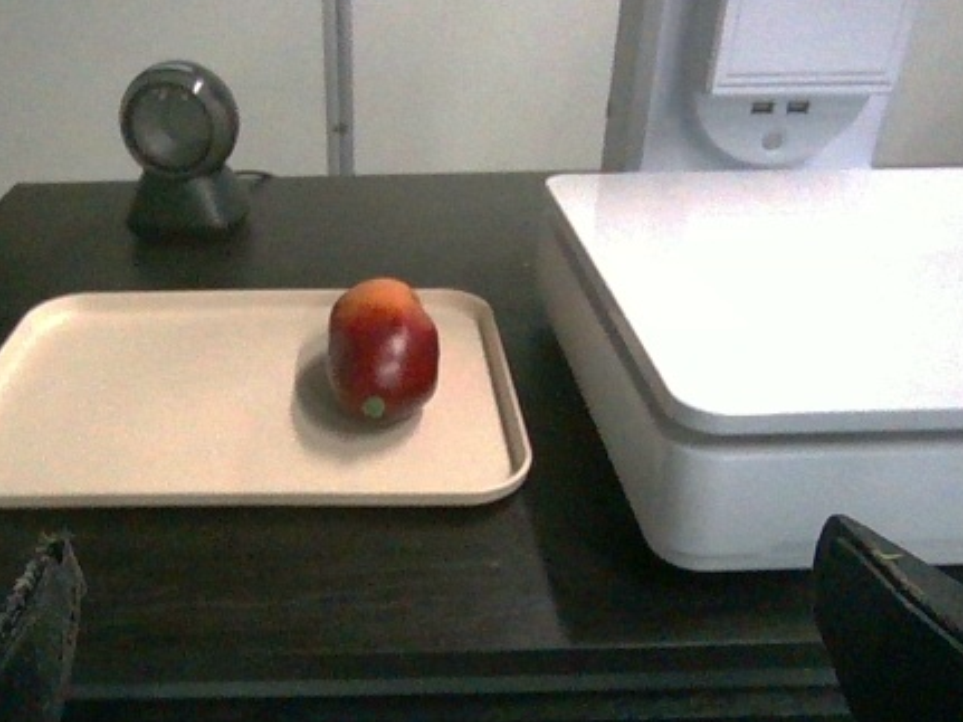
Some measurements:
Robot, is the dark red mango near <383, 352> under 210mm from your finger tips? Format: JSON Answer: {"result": false}
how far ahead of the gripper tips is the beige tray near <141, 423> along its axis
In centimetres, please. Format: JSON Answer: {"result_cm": 33.3}
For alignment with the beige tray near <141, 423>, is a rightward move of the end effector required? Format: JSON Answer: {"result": false}
